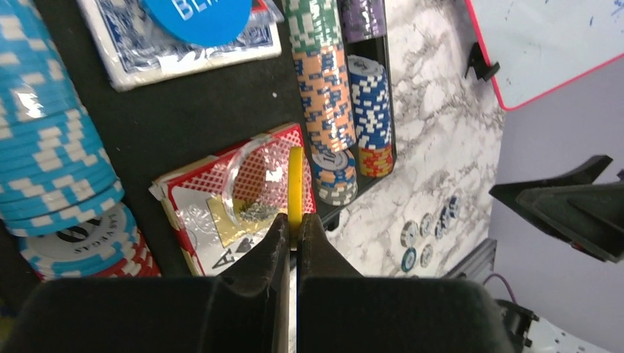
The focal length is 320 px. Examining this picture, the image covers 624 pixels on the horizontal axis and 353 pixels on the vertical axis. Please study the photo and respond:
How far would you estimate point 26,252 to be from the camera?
0.120 meters

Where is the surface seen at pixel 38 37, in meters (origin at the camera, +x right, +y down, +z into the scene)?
(-0.092, -0.048, 0.105)

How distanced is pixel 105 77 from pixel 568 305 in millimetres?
986

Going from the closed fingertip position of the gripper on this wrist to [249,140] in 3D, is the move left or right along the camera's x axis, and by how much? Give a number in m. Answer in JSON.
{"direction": "left", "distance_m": 0.030}

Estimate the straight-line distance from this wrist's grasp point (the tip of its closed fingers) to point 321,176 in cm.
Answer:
8.4

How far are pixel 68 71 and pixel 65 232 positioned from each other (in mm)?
64

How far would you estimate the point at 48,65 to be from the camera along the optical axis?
10.7cm

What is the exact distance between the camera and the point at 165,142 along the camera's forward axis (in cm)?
14.9

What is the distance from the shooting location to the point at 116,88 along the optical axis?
0.422 ft

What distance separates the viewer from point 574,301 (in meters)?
0.738

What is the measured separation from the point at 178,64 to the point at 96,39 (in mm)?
31

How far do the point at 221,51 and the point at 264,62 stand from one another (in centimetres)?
3.2

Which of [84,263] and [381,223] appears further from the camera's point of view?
[381,223]

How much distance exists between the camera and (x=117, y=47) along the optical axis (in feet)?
0.407

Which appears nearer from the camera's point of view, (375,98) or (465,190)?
(375,98)

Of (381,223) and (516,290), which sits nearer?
(381,223)

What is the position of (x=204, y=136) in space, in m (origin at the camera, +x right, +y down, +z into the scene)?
(-0.057, -0.022, 0.163)

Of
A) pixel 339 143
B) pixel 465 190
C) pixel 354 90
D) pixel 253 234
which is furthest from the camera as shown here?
pixel 465 190

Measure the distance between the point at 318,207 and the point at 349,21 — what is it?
0.438 feet

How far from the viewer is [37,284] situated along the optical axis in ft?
0.409

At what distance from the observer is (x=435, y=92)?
45.5 centimetres

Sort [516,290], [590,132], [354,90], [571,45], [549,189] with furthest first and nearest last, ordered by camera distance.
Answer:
[516,290]
[590,132]
[571,45]
[549,189]
[354,90]

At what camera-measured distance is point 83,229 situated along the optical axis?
133 millimetres

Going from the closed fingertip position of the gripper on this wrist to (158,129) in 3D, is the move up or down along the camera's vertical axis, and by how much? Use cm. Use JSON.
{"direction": "up", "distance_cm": 4.2}

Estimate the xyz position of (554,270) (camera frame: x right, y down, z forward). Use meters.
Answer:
(0.574, 0.216, 0.756)

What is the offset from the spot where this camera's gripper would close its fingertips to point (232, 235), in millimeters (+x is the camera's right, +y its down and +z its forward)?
(-38, 12, 28)

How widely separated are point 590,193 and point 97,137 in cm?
33.9
